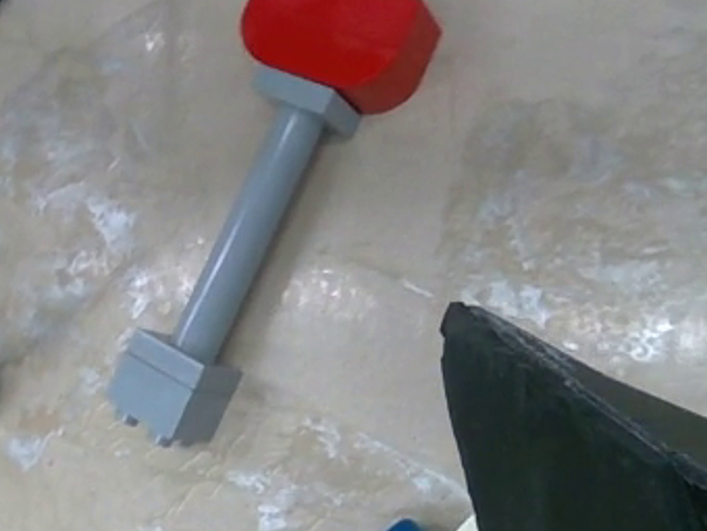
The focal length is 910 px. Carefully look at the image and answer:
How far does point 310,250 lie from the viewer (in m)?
0.34

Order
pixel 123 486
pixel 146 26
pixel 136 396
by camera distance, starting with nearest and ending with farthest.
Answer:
pixel 136 396, pixel 123 486, pixel 146 26

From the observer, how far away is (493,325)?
0.453 ft

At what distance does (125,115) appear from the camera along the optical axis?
0.38 metres

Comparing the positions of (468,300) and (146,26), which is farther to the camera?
(146,26)

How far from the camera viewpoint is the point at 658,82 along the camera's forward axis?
0.31 meters

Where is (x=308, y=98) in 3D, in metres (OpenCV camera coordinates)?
(-0.016, -0.058, 0.316)

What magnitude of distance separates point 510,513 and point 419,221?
8.20 inches

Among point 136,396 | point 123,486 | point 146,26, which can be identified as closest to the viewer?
point 136,396

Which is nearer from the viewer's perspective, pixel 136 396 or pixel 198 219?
pixel 136 396

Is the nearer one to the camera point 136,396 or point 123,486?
point 136,396

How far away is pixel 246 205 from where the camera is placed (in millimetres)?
324

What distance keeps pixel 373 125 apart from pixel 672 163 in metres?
0.10

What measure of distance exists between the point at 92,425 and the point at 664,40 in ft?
0.82

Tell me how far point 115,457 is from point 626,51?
0.780ft

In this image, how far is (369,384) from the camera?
1.064ft

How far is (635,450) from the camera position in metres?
0.10

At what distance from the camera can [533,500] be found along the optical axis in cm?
11.9

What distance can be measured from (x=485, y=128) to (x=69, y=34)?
0.20 m

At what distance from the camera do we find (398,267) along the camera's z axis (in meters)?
0.33

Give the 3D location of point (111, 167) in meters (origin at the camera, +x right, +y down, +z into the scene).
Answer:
(-0.104, -0.042, 0.374)

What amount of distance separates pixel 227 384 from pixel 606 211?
0.14 metres

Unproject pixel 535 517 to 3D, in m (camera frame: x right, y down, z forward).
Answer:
(0.022, 0.031, 0.118)
